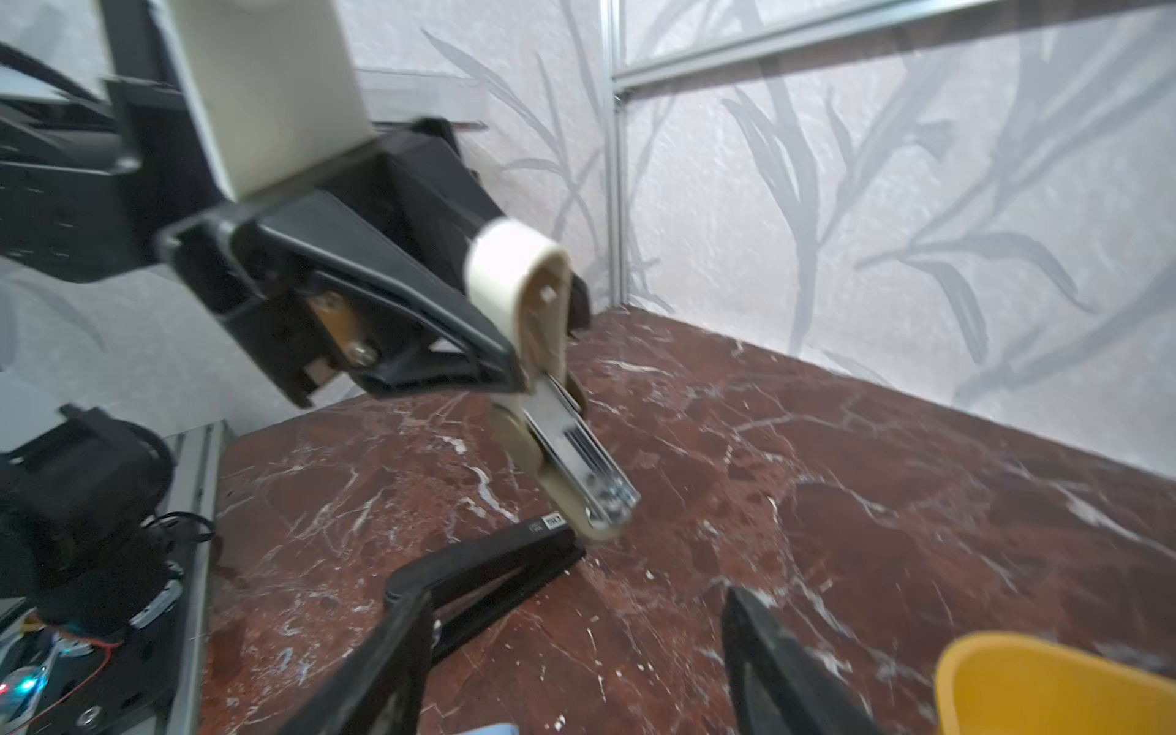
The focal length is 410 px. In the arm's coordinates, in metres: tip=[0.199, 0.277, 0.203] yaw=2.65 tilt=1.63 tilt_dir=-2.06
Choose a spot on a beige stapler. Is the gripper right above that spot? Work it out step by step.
Beige stapler: at (515, 267)
Spot straight below the gripper: below the picture
Error right in the picture ≈ -0.008 m
Error up in the picture ≈ 0.028 m
Picture right, in the arm's axes = (cos(yaw), sin(yaw)) = (cos(2.65), sin(2.65)) = (-0.882, 0.472)
Picture up, in the arm's axes = (-sin(yaw), cos(yaw)) = (-0.472, -0.882)
Move = error right × picture right + error up × picture up = -0.008 × (-0.882, 0.472) + 0.028 × (-0.472, -0.882) = (-0.006, -0.028) m
Goal = tip + move = (0.199, 0.277) + (-0.006, -0.028) = (0.193, 0.249) m
Length of the move = √((-0.006)² + (-0.028)²) = 0.029 m
Lined up (within 0.02 m)? 0.029 ≥ 0.02, so no
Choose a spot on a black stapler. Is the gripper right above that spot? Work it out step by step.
Black stapler: at (490, 567)
Spot straight below the gripper: below the picture
Error right in the picture ≈ -0.064 m
Error up in the picture ≈ 0.145 m
Picture right, in the arm's axes = (cos(yaw), sin(yaw)) = (cos(2.65), sin(2.65)) = (-0.882, 0.472)
Picture up, in the arm's axes = (-sin(yaw), cos(yaw)) = (-0.472, -0.882)
Move = error right × picture right + error up × picture up = -0.064 × (-0.882, 0.472) + 0.145 × (-0.472, -0.882) = (-0.012, -0.158) m
Goal = tip + move = (0.199, 0.277) + (-0.012, -0.158) = (0.187, 0.119) m
Length of the move = √((-0.012)² + (-0.158)²) = 0.158 m
Lined up (within 0.02 m)? 0.158 ≥ 0.02, so no
